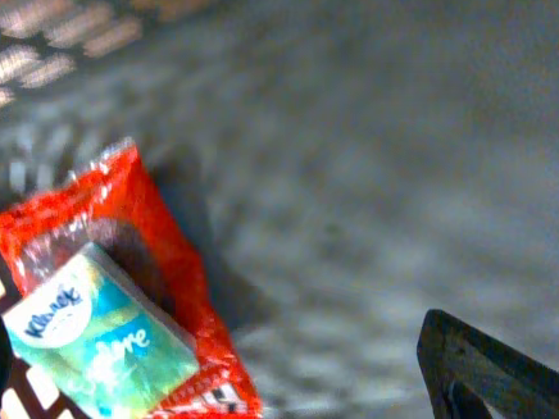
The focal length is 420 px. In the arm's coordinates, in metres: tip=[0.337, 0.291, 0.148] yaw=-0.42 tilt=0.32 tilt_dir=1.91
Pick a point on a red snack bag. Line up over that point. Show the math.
Red snack bag: pixel (109, 199)
Going straight down, the gripper lands at: (269, 202)
Gap right in the picture ≈ -0.074 m
Gap up in the picture ≈ 0.004 m
Picture right, in the arm's axes = (cos(yaw), sin(yaw)) = (cos(-0.42), sin(-0.42)) = (0.913, -0.408)
Picture up, in the arm's axes = (-sin(yaw), cos(yaw)) = (0.408, 0.913)
Move = gap right × picture right + gap up × picture up = -0.074 × (0.913, -0.408) + 0.004 × (0.408, 0.913) = (-0.066, 0.034) m
Goal = tip + move = (0.337, 0.291) + (-0.066, 0.034) = (0.271, 0.325) m
Distance to move = √((-0.066)² + 0.034²) = 0.074 m
Lined up already (within 0.02 m)? 0.074 ≥ 0.02, so no
